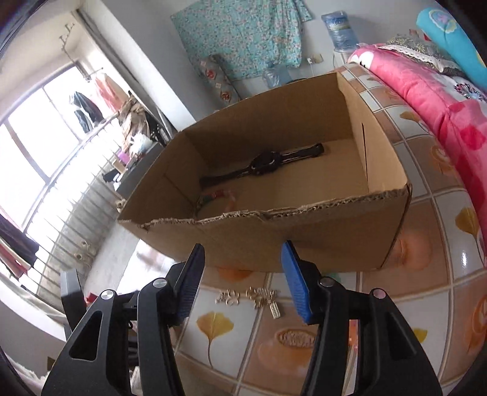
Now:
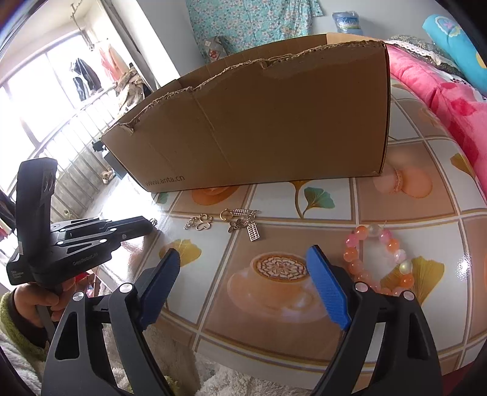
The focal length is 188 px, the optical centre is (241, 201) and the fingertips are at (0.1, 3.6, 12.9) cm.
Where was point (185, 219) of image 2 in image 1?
[214, 292]
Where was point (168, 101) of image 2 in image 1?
[174, 225]
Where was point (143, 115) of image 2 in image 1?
[153, 226]
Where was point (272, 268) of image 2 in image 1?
[291, 339]
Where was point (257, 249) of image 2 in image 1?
[279, 324]
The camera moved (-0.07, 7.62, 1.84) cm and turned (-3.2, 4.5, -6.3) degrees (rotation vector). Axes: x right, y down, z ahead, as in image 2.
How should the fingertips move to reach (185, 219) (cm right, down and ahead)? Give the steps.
Match in image 1: (214, 292)
Lens distortion: too large to triangulate
Estimated depth ≈ 19.1 cm
Right of the camera ≈ -5.9 cm
Down from the camera ≈ 1.9 cm
From the fingertips = (right, down, depth) - fingertips = (-5.9, 1.9, 19.1) - (0.1, 3.6, 12.9) = (-6.0, -1.7, 6.2) cm
Would the fingertips close on that exact spot? no
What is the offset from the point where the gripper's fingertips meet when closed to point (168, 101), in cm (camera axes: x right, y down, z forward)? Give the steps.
Match in image 1: (174, 225)
Lens distortion: too large to triangulate
Estimated depth ≈ 12.4 cm
Right of the camera ≈ -5.7 cm
Down from the camera ≈ -7.8 cm
From the fingertips = (right, down, depth) - fingertips = (-5.7, -7.8, 12.4) - (0.1, 3.6, 12.9) = (-5.8, -11.4, -0.5) cm
Would the fingertips close on that exact spot? no
